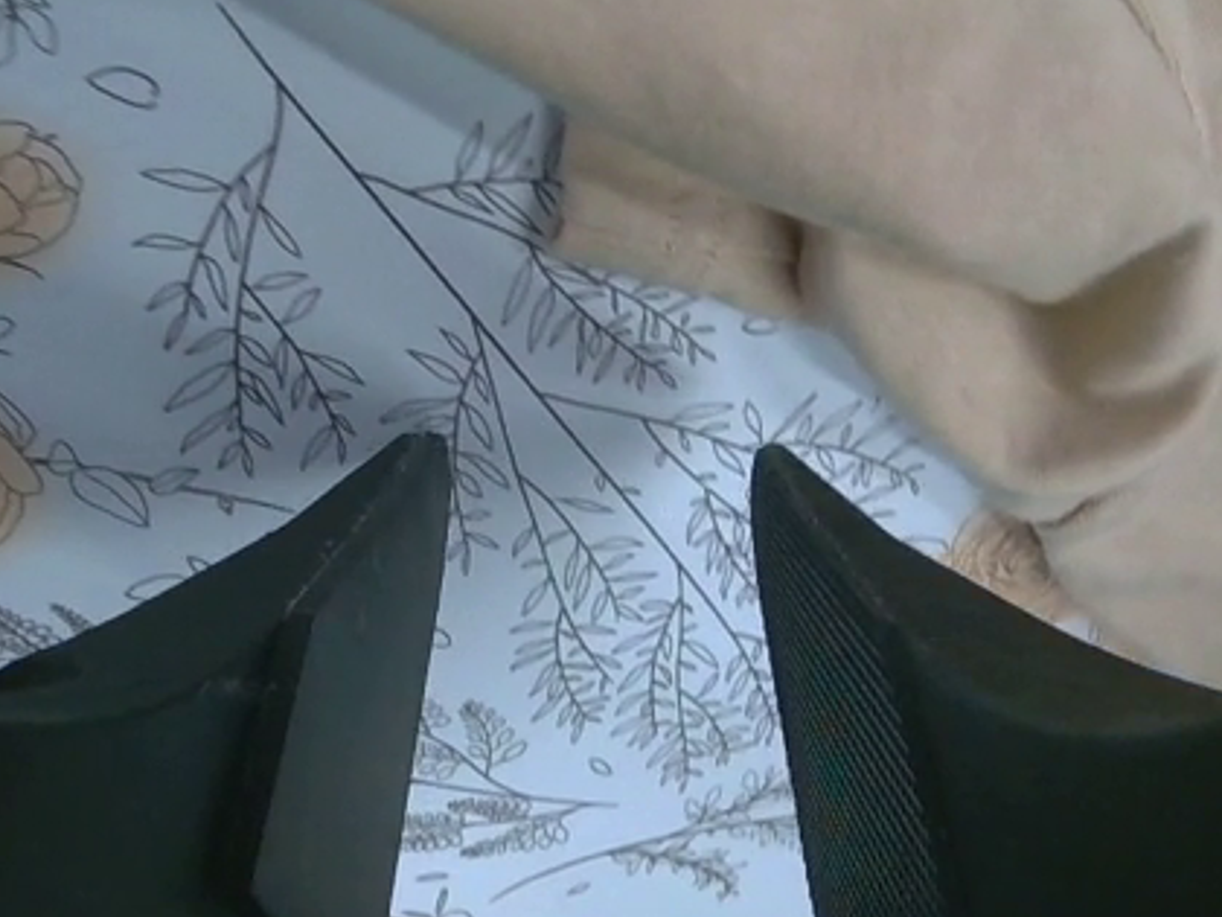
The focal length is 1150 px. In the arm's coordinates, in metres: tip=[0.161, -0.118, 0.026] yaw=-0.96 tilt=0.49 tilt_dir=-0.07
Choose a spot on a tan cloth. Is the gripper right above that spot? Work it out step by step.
Tan cloth: at (1040, 7)
Where the gripper would land: (563, 421)
Error right in the picture ≈ 0.042 m
Error up in the picture ≈ 0.061 m
Picture right, in the arm's axes = (cos(yaw), sin(yaw)) = (cos(-0.96), sin(-0.96)) = (0.574, -0.819)
Picture up, in the arm's axes = (-sin(yaw), cos(yaw)) = (0.819, 0.574)
Move = error right × picture right + error up × picture up = 0.042 × (0.574, -0.819) + 0.061 × (0.819, 0.574) = (0.074, 0.001) m
New position = tip + move = (0.161, -0.118) + (0.074, 0.001) = (0.235, -0.117) m
Length of the move = √(0.074² + 0.001²) = 0.074 m
Lined up (within 0.02 m)? 0.074 ≥ 0.02, so no
